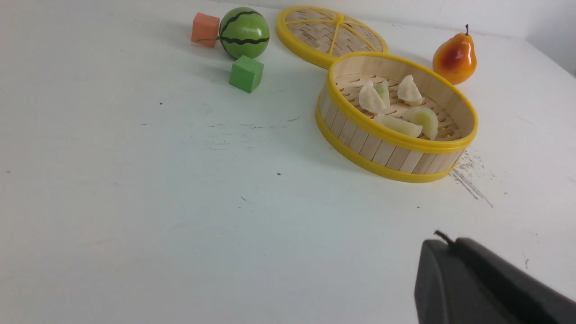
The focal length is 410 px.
Estimate the camera's range to the surface at column 331, row 117. Answer in centimeters. A rough figure will do. Number only. Answer: 54
How far does the surface at column 94, row 115 lie from the point of view of this shot in centimeters? A rough figure will do. Number only. Answer: 48
What depth would a depth sensor at the camera report for the surface at column 31, row 110 in centimeters? A rough figure will do. Number only. Answer: 46
How much further from the lens than the surface at column 177, row 232 is the surface at column 143, row 105 in centimeters? A rough figure will do. Number only. Answer: 12
How far away from the viewer does the surface at column 524, row 28 sit in centimeters? A rough figure will do. Number only. Answer: 110
Depth reading at the surface at column 87, row 224 in centimeters? A rough figure will do. Number only. Answer: 37
What is the direct line distance between the surface at column 524, row 28 and the surface at column 31, row 110 in centimeters? A rough figure will do. Number only. Answer: 117
